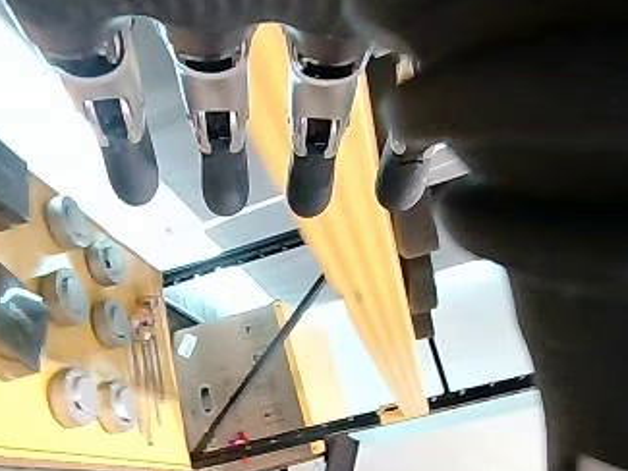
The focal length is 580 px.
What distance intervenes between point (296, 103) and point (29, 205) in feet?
2.758

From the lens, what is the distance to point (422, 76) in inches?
2.57

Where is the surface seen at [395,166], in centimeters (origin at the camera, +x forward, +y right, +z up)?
(15.9, 2.2, 1.8)

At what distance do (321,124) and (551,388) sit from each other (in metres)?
0.100

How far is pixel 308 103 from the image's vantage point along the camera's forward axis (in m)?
0.139

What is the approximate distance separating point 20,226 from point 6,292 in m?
0.178

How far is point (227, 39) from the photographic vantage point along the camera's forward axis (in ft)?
0.354

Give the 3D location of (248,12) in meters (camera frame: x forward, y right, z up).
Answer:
(0.086, -0.009, 0.031)

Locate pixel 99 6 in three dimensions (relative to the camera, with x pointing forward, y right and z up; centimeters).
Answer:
(8.5, -3.1, 3.2)

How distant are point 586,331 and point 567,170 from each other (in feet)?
0.048

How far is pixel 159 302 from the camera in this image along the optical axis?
1.185 metres

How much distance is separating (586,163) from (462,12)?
1.8 centimetres

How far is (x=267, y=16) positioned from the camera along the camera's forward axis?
8.7 cm

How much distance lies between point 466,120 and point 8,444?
76.5cm

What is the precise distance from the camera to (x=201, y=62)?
5.00 inches

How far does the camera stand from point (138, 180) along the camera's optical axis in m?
0.169

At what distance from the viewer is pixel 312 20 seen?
0.289 ft

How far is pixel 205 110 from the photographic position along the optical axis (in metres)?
0.147
